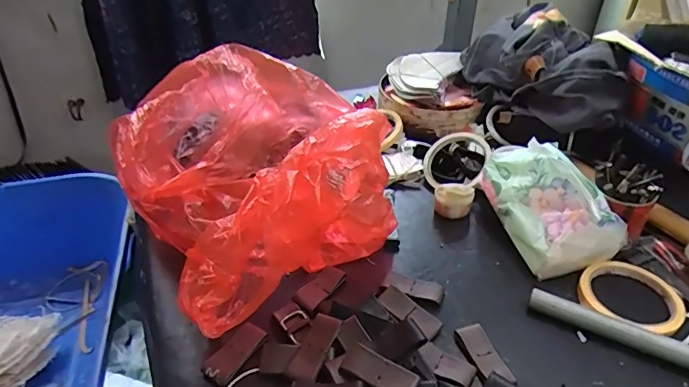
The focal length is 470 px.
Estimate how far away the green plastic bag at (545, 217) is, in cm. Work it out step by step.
Endpoints: (505, 146), (581, 269)
True span ≈ 16.5 cm
Span in the image = √((581 − 505)² + (269 − 146)²) = 145 px
Distance = focal length × true span / span in the image = 470 × 16.5 / 145 = 53.5 cm
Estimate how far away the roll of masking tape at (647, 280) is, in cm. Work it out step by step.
Endpoints: (580, 276), (686, 314)
True span ≈ 11.5 cm
Span in the image = √((686 − 580)² + (314 − 276)²) = 113 px
Distance = focal length × true span / span in the image = 470 × 11.5 / 113 = 47.8 cm
